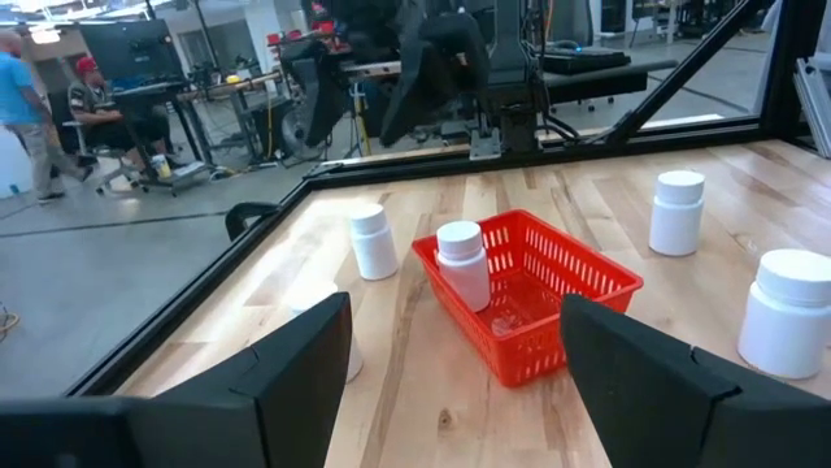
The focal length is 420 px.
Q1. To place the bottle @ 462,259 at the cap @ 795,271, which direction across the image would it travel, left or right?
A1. right

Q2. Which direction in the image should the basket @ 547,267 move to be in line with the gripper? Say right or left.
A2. left

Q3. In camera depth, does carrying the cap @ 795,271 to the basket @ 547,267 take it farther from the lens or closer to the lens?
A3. farther

